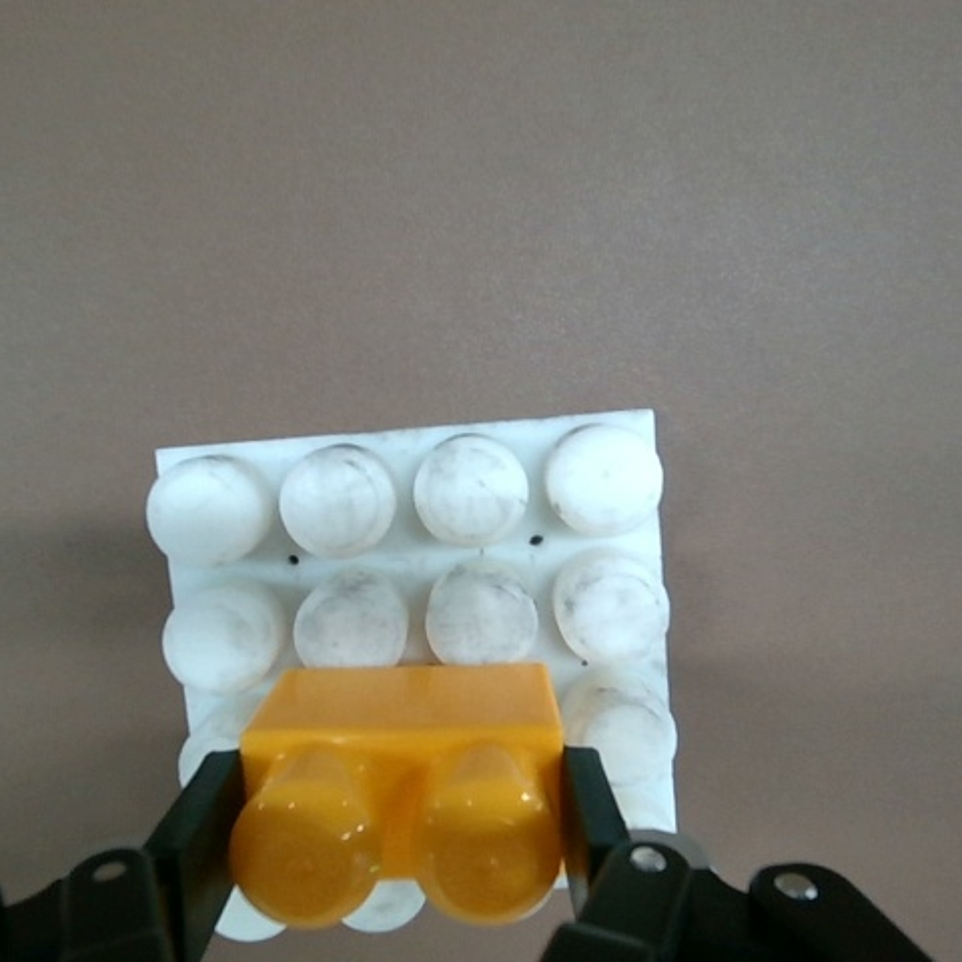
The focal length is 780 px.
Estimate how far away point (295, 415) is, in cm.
20.2
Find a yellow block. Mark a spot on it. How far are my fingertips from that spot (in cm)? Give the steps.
Where the fingertips would meet: pixel (404, 783), depth ≈ 16.4 cm
Yellow block: pixel (387, 772), depth ≈ 14.4 cm
Forward = object depth - fingertip depth = 14.4 - 16.4 = -2.0 cm
Right of the fingertips ≈ -0.2 cm
Down from the fingertips ≈ -1.0 cm
Total distance = √(forward² + right² + down²) = √((-2.0)² + (-0.2)² + (-1.0)²) = 2.2 cm
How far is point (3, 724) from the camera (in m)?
0.209
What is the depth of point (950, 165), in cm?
19.4
